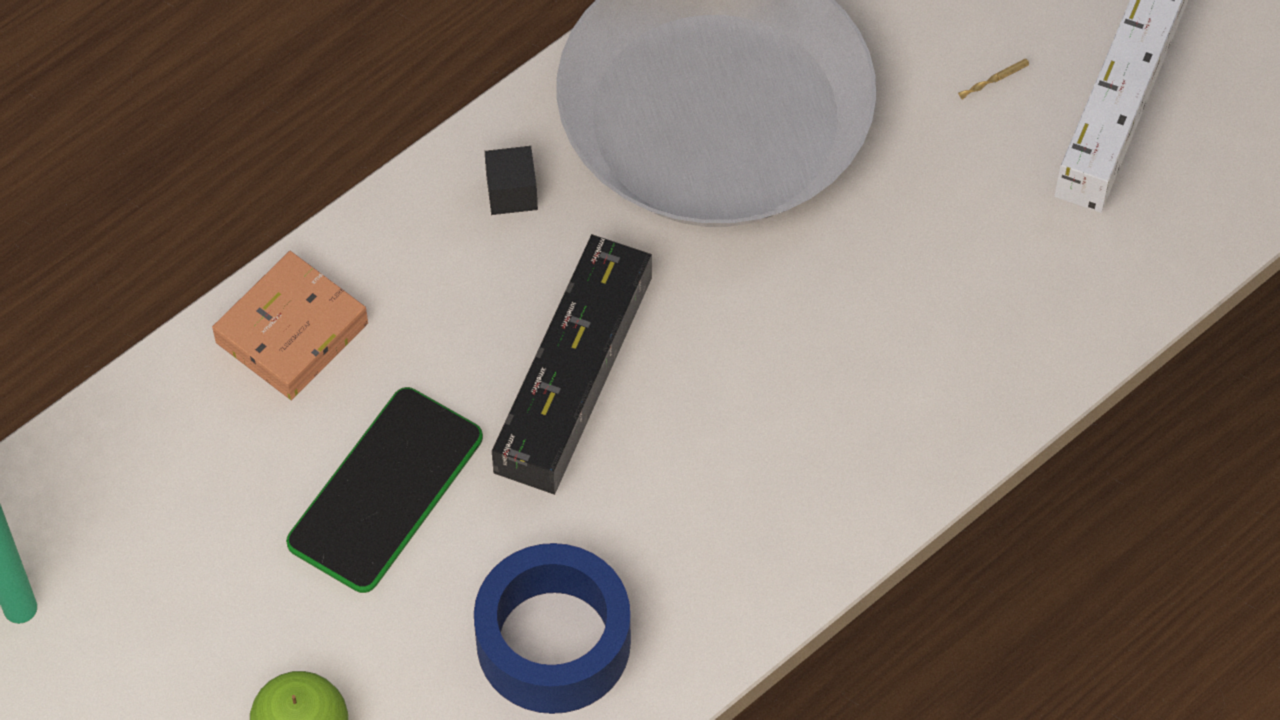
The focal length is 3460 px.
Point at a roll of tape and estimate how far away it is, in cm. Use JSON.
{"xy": [548, 578], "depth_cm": 241.6}
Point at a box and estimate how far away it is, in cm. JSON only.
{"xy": [290, 325], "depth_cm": 251.2}
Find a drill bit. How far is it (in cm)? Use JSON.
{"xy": [996, 77], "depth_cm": 264.1}
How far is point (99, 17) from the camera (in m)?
3.65
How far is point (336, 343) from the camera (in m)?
2.52
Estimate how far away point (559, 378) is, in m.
2.48
